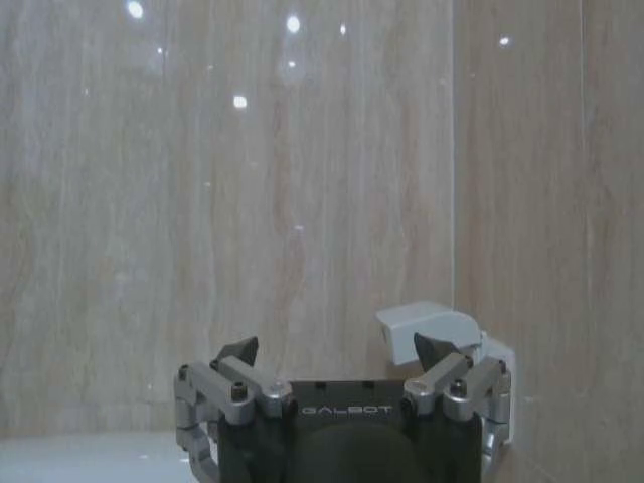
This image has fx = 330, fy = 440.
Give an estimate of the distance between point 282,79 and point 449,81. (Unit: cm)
27.3
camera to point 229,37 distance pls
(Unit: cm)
51.2
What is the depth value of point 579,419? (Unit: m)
0.286
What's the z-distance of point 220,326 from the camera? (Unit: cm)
48.3
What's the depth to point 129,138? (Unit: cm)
48.8
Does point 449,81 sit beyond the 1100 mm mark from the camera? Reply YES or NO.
NO.
